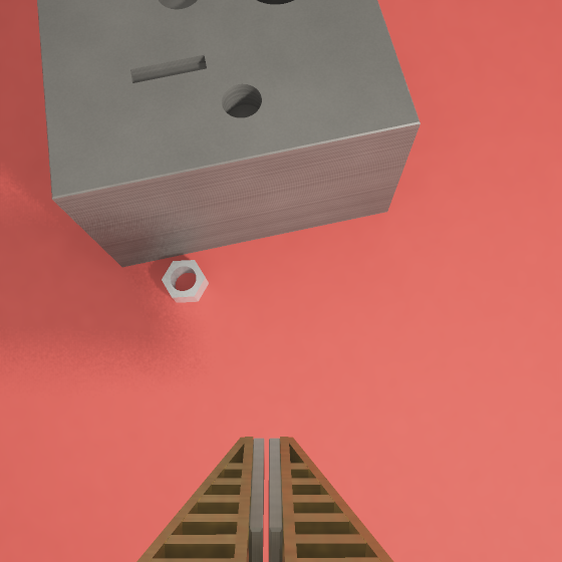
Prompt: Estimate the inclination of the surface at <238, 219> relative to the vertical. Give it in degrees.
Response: 0

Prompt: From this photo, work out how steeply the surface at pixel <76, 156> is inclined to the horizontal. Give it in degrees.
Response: 0

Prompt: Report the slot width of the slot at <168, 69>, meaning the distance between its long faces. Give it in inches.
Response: 0.2

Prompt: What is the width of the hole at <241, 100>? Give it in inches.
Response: 0.5

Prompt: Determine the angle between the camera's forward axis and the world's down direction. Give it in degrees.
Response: 18

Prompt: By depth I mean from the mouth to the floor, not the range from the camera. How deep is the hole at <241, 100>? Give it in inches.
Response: 0.4

